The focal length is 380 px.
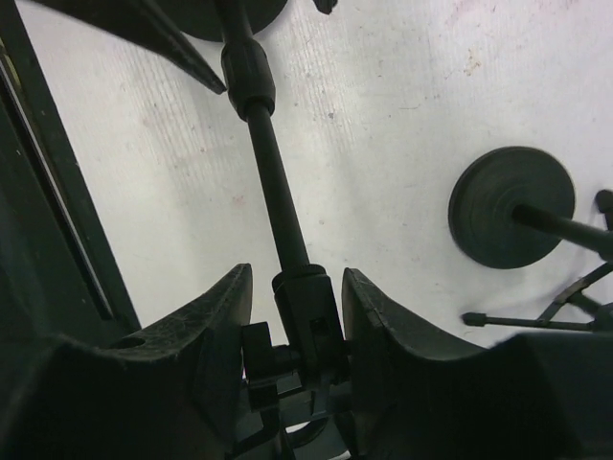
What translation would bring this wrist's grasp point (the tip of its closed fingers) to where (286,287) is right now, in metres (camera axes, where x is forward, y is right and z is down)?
(-0.019, -0.003, 0.002)

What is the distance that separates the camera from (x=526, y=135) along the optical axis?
33.8 cm

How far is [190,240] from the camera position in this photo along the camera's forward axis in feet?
1.133

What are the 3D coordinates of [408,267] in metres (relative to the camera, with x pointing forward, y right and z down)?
(0.364, 0.100, 0.038)

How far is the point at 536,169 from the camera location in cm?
33.1

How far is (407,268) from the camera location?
364 mm

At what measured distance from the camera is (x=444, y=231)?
0.357 m

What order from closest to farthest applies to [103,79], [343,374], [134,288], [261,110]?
[343,374]
[261,110]
[103,79]
[134,288]

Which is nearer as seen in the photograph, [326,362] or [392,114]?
[326,362]

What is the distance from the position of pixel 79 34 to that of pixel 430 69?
0.289 m

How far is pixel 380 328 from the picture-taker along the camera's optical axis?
3.36 inches

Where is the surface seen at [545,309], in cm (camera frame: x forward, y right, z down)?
(38.4, 24.8, 8.3)

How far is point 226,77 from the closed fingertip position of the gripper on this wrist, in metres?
0.111

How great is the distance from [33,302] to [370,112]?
0.355 meters

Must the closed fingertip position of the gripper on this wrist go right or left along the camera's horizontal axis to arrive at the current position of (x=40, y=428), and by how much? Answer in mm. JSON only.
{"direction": "left", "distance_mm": 19}

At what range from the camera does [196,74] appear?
14.4 centimetres

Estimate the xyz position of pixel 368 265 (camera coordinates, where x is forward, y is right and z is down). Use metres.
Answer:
(0.361, 0.061, 0.036)

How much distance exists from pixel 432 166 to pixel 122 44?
0.282m

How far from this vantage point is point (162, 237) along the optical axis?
34.3 centimetres

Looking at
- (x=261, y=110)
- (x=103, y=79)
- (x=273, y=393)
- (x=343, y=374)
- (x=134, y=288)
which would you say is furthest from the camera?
(x=134, y=288)

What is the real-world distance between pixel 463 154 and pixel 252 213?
0.198 m

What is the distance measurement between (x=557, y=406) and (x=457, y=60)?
0.346 m

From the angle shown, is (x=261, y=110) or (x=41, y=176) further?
(x=41, y=176)

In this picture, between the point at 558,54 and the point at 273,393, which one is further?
the point at 558,54

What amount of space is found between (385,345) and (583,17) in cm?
38.4

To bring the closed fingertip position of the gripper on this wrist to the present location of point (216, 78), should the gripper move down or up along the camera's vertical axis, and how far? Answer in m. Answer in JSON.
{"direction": "up", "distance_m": 0.081}

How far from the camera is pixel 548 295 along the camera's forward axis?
380mm
